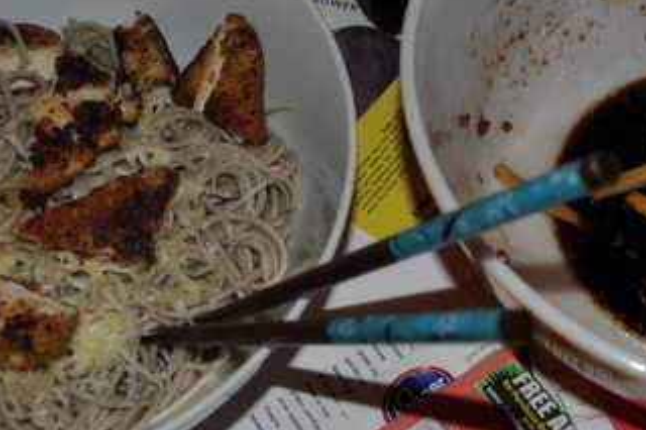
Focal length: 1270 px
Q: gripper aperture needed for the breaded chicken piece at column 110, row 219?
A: My estimate is 3.3 centimeters.
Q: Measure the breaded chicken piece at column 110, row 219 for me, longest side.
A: I'd put the breaded chicken piece at column 110, row 219 at 6.8 centimeters.
